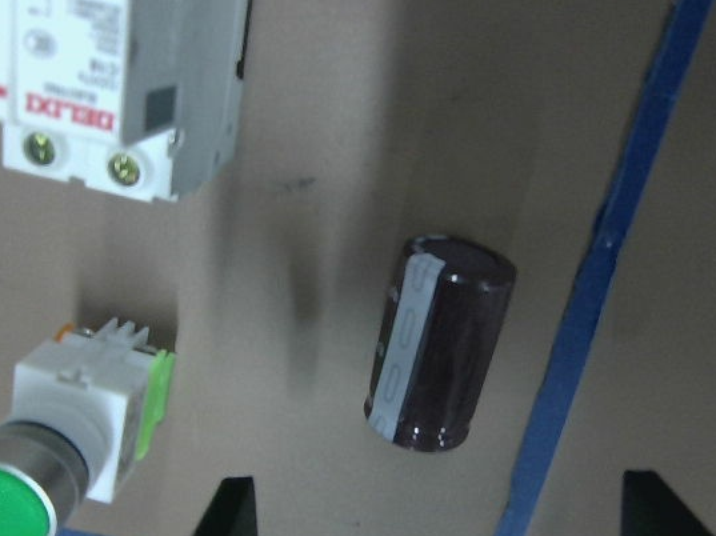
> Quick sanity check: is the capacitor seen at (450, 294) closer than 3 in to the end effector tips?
Yes
